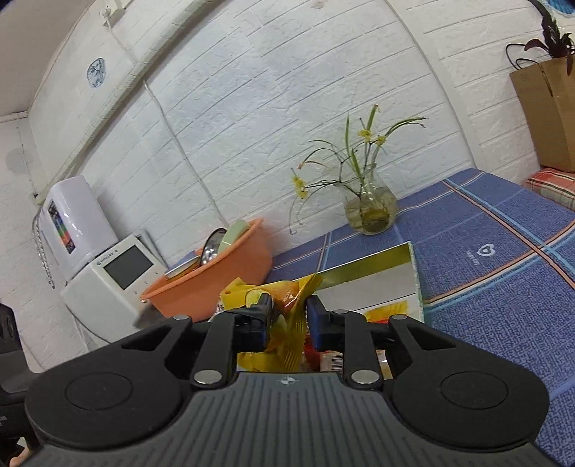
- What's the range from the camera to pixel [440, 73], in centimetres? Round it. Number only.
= 46
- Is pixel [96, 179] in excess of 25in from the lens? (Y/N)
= Y
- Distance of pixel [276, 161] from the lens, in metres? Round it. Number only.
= 0.65
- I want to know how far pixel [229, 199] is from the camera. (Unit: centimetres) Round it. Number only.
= 71
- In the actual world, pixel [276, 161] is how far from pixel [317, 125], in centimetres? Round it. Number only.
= 14
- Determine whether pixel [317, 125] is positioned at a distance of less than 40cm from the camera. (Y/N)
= N
